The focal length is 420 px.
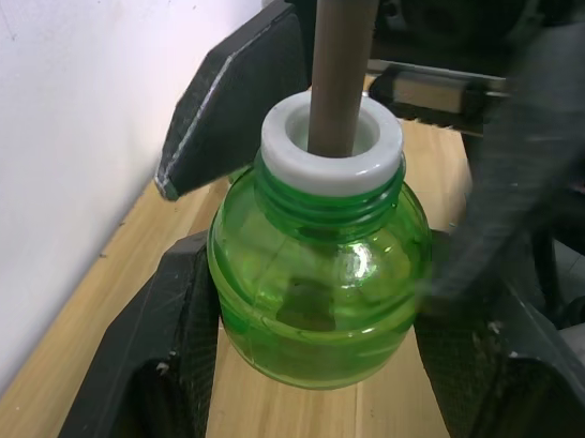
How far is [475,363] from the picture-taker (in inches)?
2.58

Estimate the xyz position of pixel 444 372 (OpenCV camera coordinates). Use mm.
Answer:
(26, 26, 74)

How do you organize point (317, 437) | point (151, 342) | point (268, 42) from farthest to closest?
point (317, 437)
point (268, 42)
point (151, 342)

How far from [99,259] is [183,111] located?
10.34 inches

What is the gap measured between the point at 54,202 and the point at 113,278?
66mm

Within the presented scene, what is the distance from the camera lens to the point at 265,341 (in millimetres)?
72

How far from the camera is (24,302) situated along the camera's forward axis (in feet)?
0.829

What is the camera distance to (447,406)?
0.244ft

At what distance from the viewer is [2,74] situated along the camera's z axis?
0.653ft

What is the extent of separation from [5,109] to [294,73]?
7.25 inches

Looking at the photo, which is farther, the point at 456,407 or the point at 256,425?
the point at 256,425

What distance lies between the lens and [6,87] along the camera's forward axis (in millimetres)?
204

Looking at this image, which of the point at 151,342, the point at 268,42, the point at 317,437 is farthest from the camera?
the point at 317,437

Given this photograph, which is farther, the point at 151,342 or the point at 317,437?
the point at 317,437

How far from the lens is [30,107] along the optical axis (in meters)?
0.223

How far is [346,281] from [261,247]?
0.014 m

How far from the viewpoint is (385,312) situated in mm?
71

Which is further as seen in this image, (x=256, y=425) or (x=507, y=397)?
(x=256, y=425)

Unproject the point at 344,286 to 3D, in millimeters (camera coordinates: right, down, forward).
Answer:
(8, 10, 66)

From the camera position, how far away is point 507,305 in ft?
0.219

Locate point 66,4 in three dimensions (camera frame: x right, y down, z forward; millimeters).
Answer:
(-130, -124, 234)

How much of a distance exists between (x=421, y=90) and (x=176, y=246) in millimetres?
73

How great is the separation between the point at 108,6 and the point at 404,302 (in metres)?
0.293
